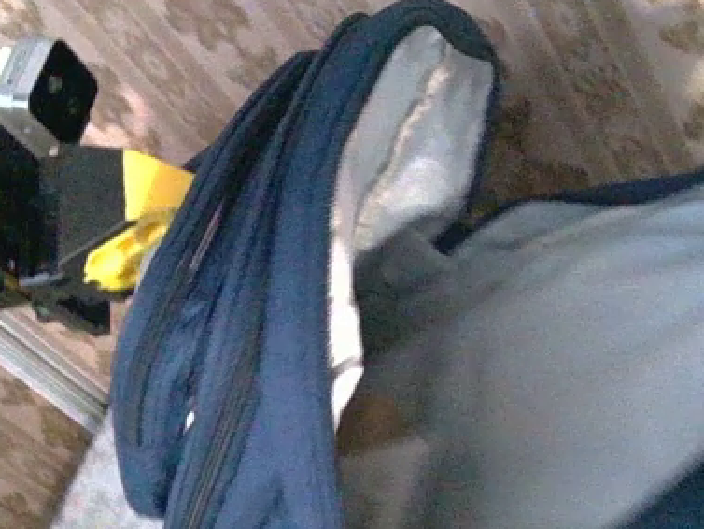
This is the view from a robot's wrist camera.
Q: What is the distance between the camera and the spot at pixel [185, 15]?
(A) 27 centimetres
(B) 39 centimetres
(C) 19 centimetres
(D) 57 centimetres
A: D
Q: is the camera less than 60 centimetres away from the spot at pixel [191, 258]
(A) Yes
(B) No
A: A
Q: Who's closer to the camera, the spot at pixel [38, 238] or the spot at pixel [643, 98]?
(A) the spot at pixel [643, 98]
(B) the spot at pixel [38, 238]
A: B
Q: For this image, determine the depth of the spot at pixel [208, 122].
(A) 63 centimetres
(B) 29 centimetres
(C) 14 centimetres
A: A
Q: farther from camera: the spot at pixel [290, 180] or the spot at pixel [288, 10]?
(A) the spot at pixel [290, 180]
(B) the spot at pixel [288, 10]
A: B
